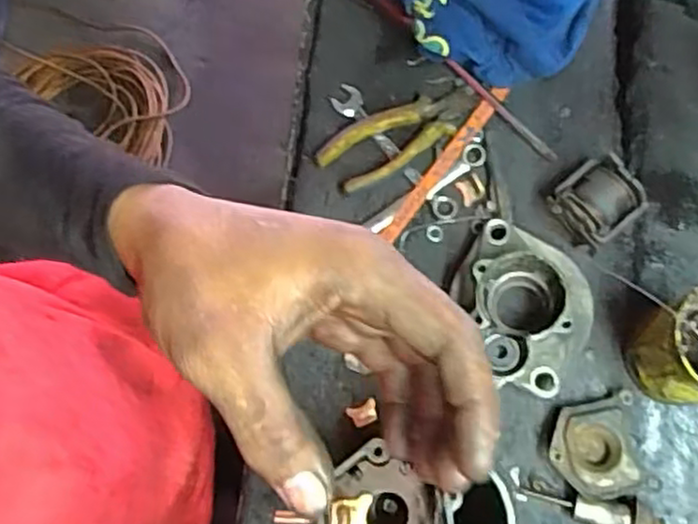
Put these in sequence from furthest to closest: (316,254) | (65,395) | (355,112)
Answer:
(355,112) > (65,395) > (316,254)

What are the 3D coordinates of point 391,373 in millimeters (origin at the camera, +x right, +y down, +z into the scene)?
(18, 47, 299)

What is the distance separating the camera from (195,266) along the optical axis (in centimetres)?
24.5

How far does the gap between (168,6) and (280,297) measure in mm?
1569

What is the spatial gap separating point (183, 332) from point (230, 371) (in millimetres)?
21

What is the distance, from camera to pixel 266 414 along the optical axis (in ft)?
0.766

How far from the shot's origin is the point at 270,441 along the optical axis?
0.233m

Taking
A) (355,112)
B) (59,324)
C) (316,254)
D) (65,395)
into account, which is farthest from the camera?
(355,112)

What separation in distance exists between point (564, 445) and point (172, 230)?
0.377 meters

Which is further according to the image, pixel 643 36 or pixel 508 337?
pixel 643 36

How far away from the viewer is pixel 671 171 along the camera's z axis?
58.0cm

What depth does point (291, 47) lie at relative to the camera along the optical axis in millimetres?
1594

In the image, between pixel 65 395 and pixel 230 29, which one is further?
pixel 230 29

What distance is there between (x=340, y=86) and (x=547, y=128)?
0.183 metres

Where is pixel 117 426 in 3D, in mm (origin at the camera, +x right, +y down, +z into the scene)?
(-155, 110, 485)

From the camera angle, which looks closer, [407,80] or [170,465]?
[170,465]

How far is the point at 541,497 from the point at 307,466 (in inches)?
13.46

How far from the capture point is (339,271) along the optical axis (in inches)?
9.58

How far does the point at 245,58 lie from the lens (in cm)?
161.9

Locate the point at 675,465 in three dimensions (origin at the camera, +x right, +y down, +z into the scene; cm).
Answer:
(24.5, 15.2, 53.2)

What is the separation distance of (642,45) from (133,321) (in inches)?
19.68

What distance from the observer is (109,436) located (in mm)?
465

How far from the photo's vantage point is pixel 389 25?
0.635 m
